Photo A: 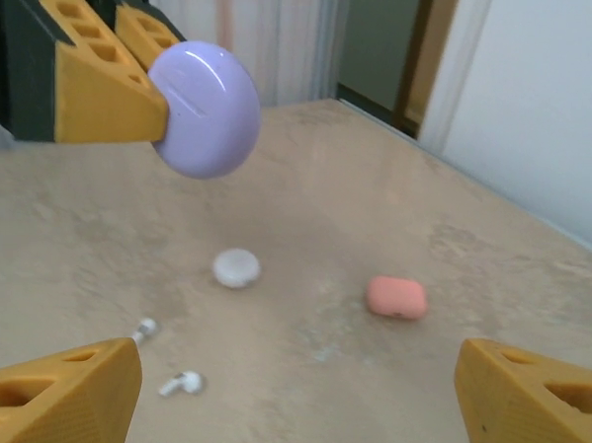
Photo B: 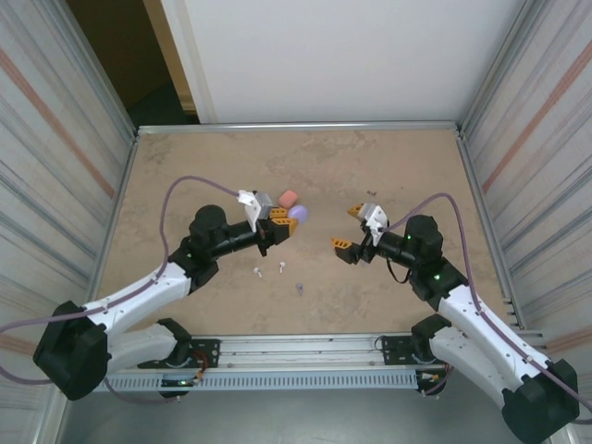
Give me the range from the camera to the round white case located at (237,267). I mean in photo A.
Around 16.3 inches.
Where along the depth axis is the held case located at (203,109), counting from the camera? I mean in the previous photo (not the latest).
The depth is 5.2 inches.
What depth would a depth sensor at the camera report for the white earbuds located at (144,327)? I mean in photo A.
Estimated at 14.0 inches.
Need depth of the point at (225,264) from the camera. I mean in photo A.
Somewhere near 16.3 inches.
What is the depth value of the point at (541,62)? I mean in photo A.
Somewhere near 23.3 inches.
